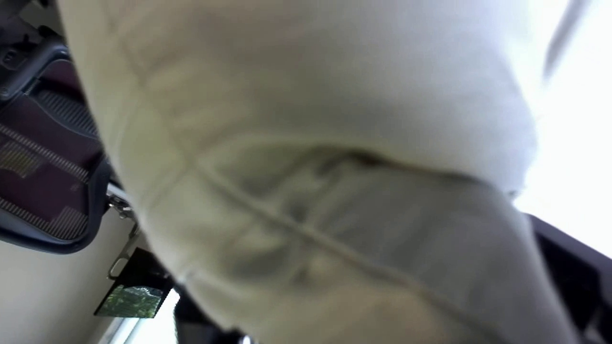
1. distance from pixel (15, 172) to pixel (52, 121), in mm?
186
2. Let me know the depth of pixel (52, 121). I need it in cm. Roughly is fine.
110
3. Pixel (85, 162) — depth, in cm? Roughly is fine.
113
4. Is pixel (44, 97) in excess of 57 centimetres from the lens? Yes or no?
Yes.
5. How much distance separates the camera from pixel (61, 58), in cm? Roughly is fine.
114
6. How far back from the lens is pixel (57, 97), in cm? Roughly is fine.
111
